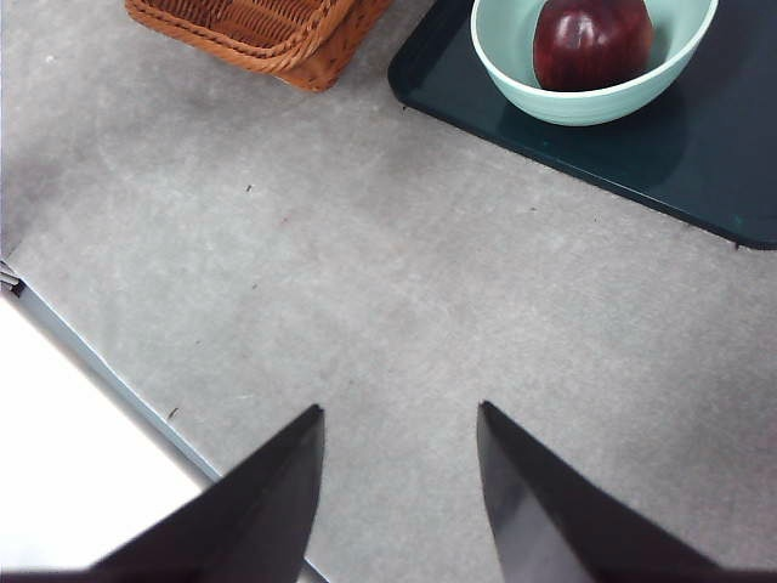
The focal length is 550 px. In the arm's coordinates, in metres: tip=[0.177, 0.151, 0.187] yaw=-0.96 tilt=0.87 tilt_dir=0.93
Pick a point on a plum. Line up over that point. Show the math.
Plum: at (591, 39)
Spot straight below the gripper: (516, 491)
Error right in the picture ≈ 0.064 m
Error up in the picture ≈ 0.205 m
Picture right, in the arm's axes = (cos(yaw), sin(yaw)) = (cos(-0.96), sin(-0.96)) = (0.574, -0.819)
Picture up, in the arm's axes = (-sin(yaw), cos(yaw)) = (0.819, 0.574)
Move = error right · picture right + error up · picture up = 0.064 · (0.574, -0.819) + 0.205 · (0.819, 0.574) = (0.205, 0.065) m
Goal = tip + move = (0.177, 0.151) + (0.205, 0.065) = (0.382, 0.216) m
Distance to move = √(0.205² + 0.065²) = 0.215 m
Lined up already (within 0.02 m)? 0.215 ≥ 0.02, so no
